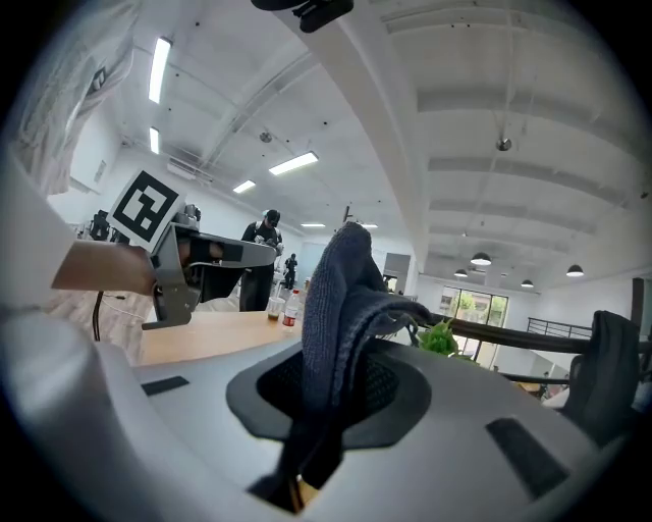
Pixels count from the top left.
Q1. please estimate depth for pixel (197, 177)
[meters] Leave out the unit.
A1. 3.556

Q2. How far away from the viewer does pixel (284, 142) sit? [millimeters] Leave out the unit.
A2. 2824

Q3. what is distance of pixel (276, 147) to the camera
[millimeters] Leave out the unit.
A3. 2986

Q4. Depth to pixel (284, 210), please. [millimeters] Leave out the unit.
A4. 5924

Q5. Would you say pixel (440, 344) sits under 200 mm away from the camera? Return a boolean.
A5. False

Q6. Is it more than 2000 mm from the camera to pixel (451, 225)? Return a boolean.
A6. True

